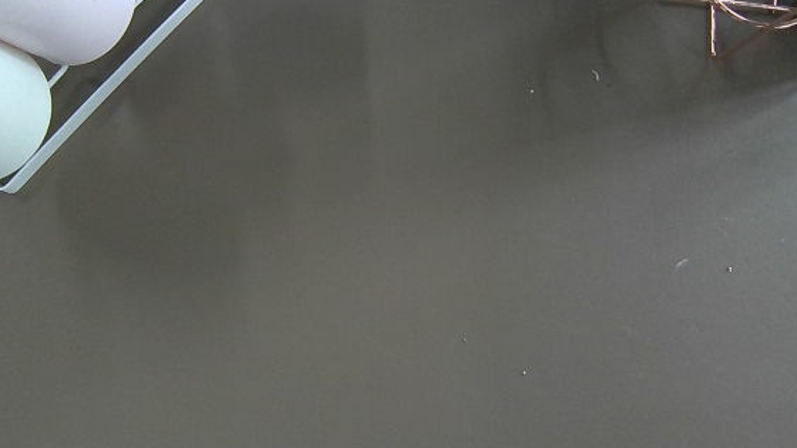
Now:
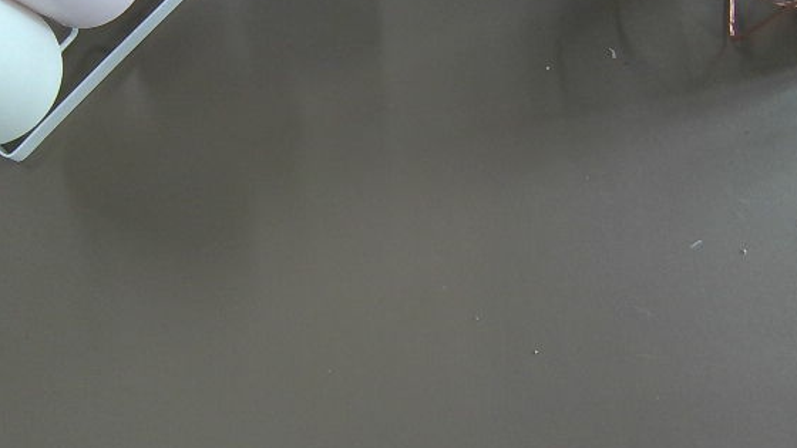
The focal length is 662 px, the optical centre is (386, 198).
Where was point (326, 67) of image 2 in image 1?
[313, 95]
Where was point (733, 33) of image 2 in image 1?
[715, 53]
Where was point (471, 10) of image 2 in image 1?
[456, 36]
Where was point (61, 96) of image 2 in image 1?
[52, 130]
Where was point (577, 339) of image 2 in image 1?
[565, 359]
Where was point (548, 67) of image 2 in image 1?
[532, 90]
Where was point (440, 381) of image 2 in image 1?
[430, 404]
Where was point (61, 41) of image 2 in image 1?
[50, 78]
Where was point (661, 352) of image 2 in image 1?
[649, 370]
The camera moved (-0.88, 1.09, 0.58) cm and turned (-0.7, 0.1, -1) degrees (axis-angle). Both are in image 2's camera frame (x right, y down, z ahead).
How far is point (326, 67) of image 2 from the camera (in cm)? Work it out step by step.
Same point in image 1: (313, 95)
Lens distortion: small
Without the rotation = (313, 95) rotated by (0.7, -0.1, 1) degrees = (314, 85)
Disparity in y = 85 - 67 = 18 px
Pixels from centre = 85 - 198 = -113 px
Depth = (focal length · move down - pixels from centre · move ahead) / disparity = (662 · 1.09 - (-113) · 0.58) / 18 = (721.58 - (-65.54)) / 18 = 787.12 / 18 = 43.7 cm
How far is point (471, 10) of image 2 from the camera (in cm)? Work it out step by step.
Same point in image 1: (456, 36)
Lens distortion: small
Without the rotation = (456, 36) rotated by (0.7, -0.1, 1) degrees = (458, 29)
Disparity in y = 29 - 10 = 19 px
Pixels from centre = 29 - 198 = -169 px
Depth = (focal length · move down - pixels from centre · move ahead) / disparity = (662 · 1.09 - (-169) · 0.58) / 19 = (721.58 - (-98.02)) / 19 = 819.6 / 19 = 43.1 cm
